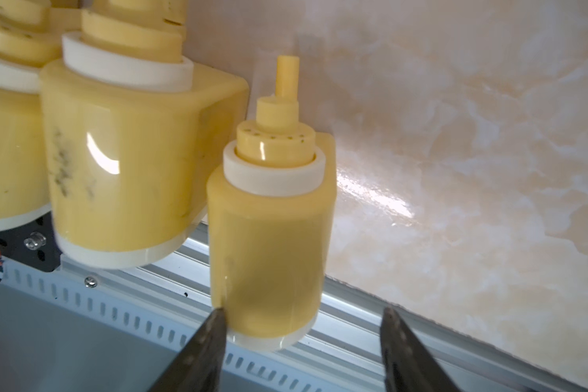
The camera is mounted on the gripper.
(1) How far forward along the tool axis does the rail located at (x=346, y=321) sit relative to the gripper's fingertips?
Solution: That'd be 0.078 m.
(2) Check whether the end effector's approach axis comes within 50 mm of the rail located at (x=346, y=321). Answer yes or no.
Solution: No
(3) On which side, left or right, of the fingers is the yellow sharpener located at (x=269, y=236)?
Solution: Going by the photo, left.
